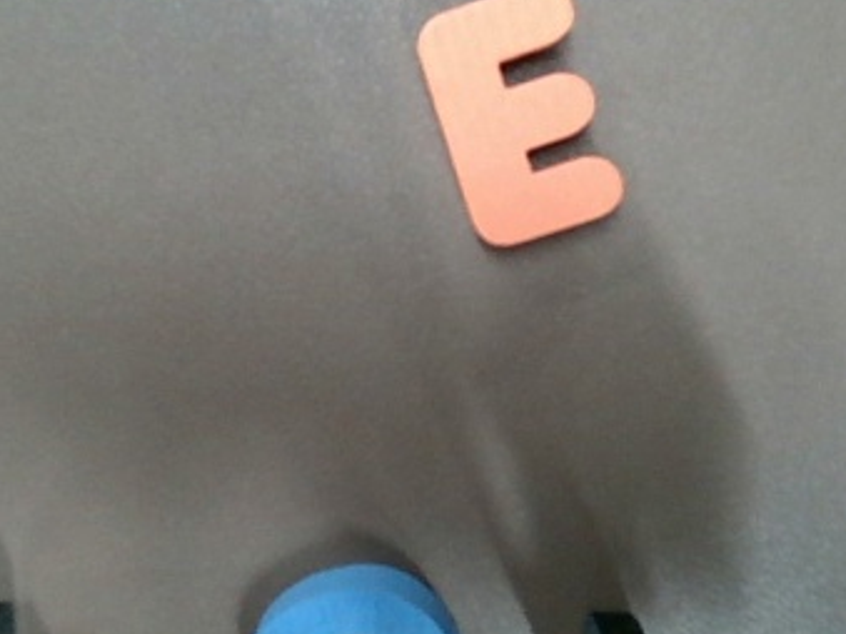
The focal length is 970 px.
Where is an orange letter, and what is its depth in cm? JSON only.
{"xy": [495, 121], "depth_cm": 12.7}
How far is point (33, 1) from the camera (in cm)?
13.5
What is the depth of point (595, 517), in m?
0.142
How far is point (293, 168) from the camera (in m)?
0.137
